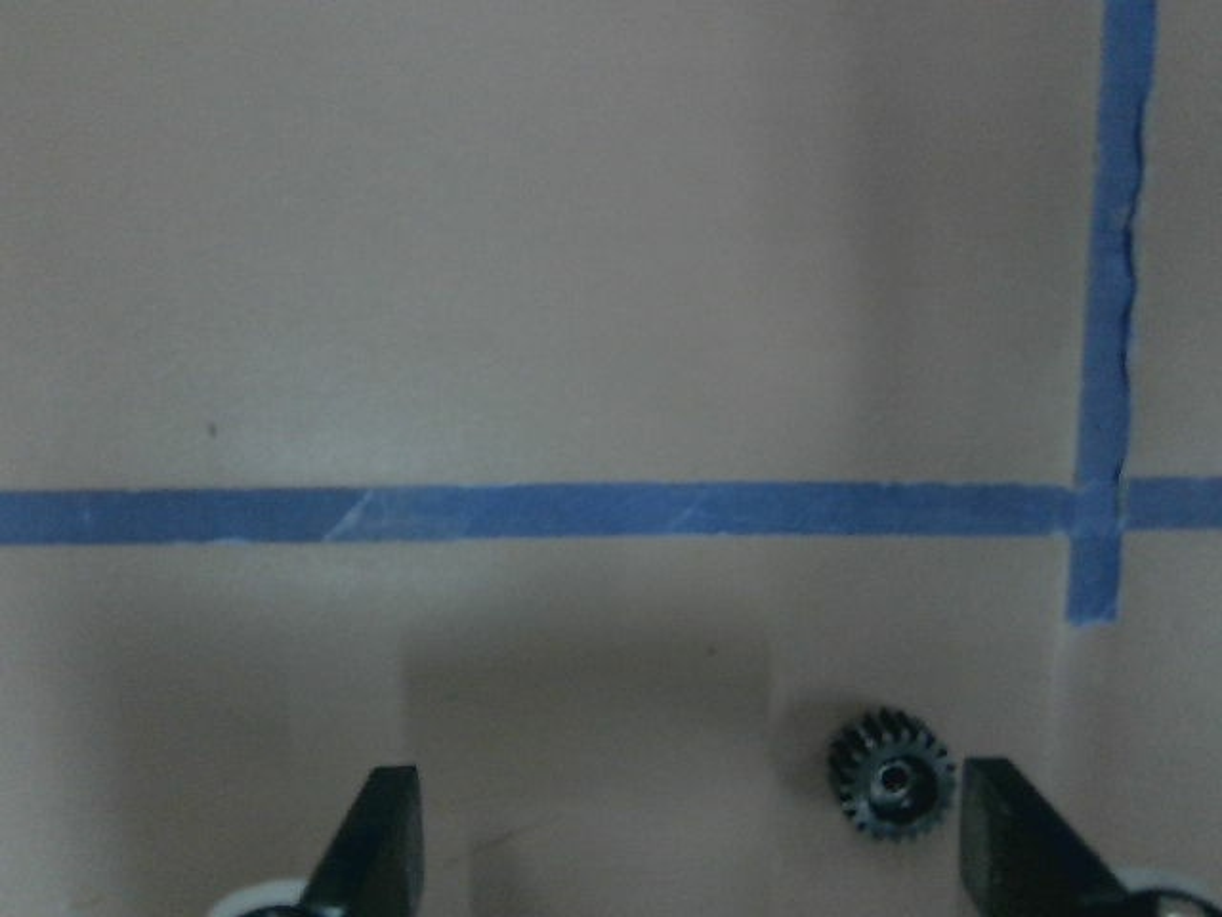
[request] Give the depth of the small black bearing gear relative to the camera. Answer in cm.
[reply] I'd estimate 16.7 cm.
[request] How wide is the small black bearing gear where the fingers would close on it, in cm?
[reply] Maybe 2.2 cm.
